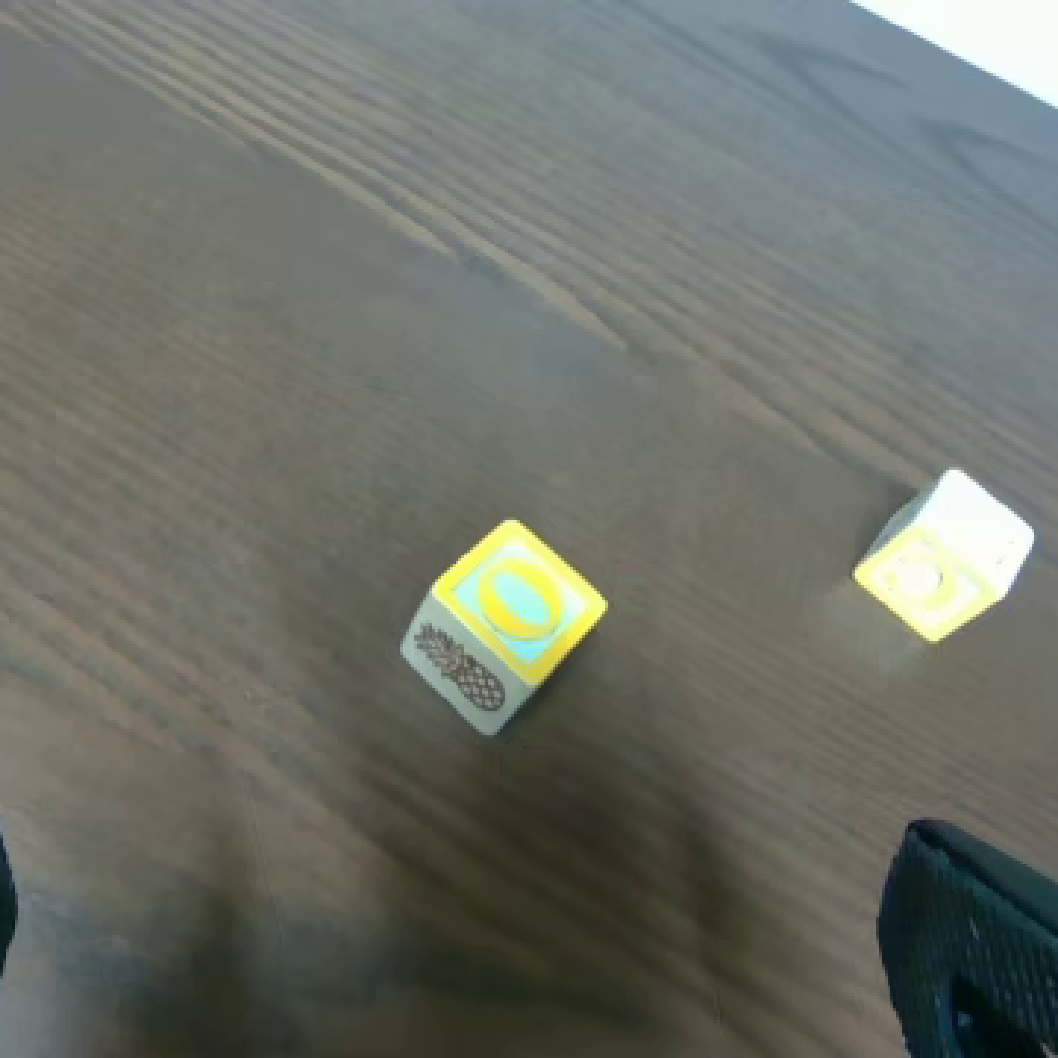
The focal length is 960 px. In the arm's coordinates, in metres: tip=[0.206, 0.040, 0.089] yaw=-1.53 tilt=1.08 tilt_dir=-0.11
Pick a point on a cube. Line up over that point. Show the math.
Cube: at (512, 606)
Spot straight below the gripper: (283, 1011)
Error right in the image ≈ 0.035 m
Error up in the image ≈ 0.074 m
Image right, in the arm's axes = (cos(yaw), sin(yaw)) = (cos(-1.53), sin(-1.53)) = (0.041, -0.999)
Image up, in the arm's axes = (-sin(yaw), cos(yaw)) = (0.999, 0.041)
Move = error right * image right + error up * image up = 0.035 * (0.041, -0.999) + 0.074 * (0.999, 0.041) = (0.075, -0.032) m
Goal = tip + move = (0.206, 0.040) + (0.075, -0.032) = (0.281, 0.008) m
Distance to move = sqrt(0.075^2 + (-0.032)^2) = 0.082 m
Lined up before moving (within 0.02 m)? 0.082 >= 0.02, so no
